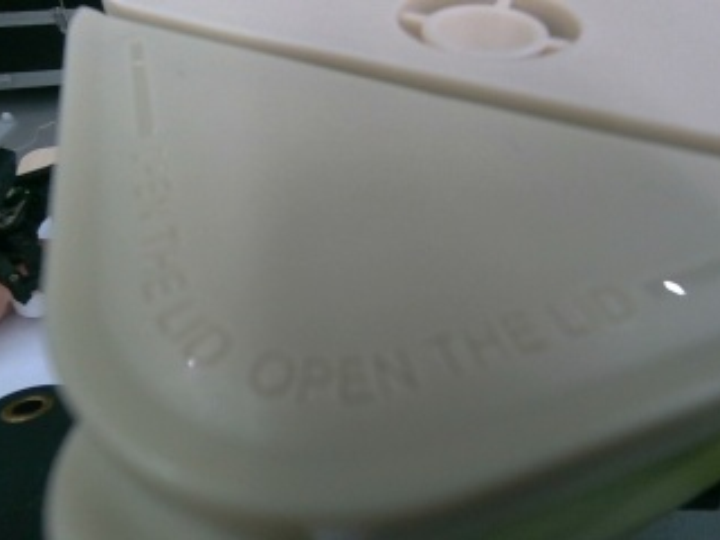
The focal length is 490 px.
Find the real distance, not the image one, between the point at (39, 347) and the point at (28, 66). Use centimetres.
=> 160.5
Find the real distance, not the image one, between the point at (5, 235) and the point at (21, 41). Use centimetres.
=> 159.2
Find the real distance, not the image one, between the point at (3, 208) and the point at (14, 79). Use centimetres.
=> 163.6
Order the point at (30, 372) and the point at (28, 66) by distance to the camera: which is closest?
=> point at (30, 372)
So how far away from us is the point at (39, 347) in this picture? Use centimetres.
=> 39.8
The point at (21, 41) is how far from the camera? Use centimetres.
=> 150.5
